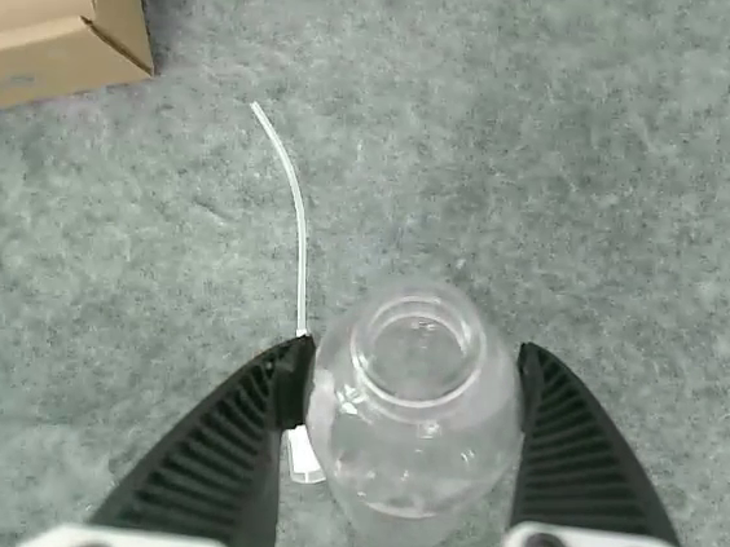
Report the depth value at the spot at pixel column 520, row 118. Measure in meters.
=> I'd estimate 0.230 meters.
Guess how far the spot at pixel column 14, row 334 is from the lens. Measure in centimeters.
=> It's roughly 24.6 centimeters from the lens.
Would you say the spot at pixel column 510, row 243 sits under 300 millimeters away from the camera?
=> yes
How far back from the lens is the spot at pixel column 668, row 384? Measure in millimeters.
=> It's about 233 millimeters away.
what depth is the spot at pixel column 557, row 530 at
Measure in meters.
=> The depth is 0.076 meters.
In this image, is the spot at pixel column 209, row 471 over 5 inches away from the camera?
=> no
